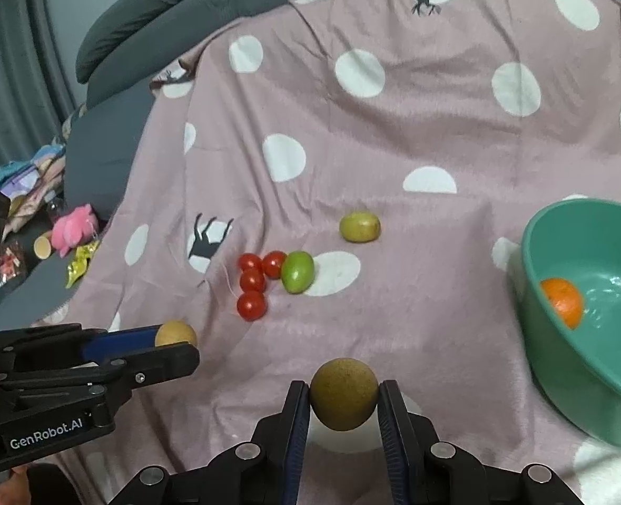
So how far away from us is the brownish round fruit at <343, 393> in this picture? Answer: Somewhere near 10.3 centimeters.
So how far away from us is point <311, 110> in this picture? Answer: Somewhere near 43.5 centimeters.
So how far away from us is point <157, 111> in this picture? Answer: Somewhere near 53.3 centimeters.
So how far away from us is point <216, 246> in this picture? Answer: Somewhere near 40.2 centimeters.
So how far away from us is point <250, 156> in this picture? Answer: Somewhere near 43.7 centimeters.
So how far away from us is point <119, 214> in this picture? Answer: Somewhere near 52.8 centimeters.
